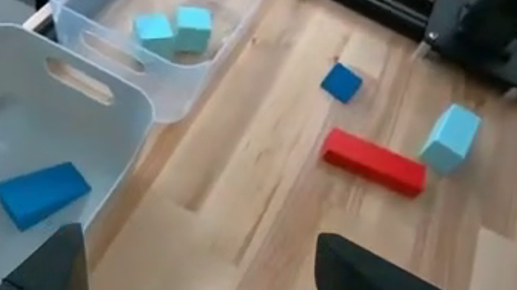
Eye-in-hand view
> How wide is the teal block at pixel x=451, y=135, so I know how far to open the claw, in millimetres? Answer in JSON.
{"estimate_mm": 36}
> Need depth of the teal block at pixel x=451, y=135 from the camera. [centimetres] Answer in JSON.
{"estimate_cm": 44.6}
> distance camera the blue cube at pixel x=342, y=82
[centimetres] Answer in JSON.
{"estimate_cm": 48.1}
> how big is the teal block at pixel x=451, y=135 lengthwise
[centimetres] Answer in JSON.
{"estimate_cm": 6.9}
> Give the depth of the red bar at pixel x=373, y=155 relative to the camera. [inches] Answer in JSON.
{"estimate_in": 17.1}
